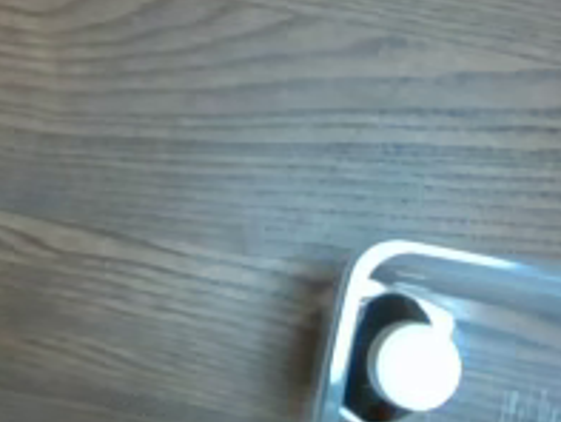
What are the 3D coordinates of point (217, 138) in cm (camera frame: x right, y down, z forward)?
(-3.1, -3.5, 44.0)

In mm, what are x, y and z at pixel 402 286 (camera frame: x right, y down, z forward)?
(56, 35, 444)

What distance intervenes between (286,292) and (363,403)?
0.095m

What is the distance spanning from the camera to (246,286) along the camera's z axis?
435mm

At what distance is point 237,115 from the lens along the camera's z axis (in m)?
0.443

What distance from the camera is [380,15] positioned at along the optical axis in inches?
17.97

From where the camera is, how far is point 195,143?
43.9 centimetres

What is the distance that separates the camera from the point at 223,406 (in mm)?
429

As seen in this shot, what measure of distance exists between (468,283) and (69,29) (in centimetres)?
22.5

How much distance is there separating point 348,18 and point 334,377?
0.620 feet

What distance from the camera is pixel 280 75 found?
0.447 meters

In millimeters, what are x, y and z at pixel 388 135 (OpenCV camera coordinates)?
(51, -37, 451)

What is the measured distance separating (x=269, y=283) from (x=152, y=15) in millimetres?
140

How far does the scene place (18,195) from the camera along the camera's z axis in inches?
16.76

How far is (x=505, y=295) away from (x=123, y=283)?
7.10 inches

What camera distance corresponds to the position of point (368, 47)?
45.4cm

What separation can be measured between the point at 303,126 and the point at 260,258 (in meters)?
0.066

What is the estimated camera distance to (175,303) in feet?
1.412
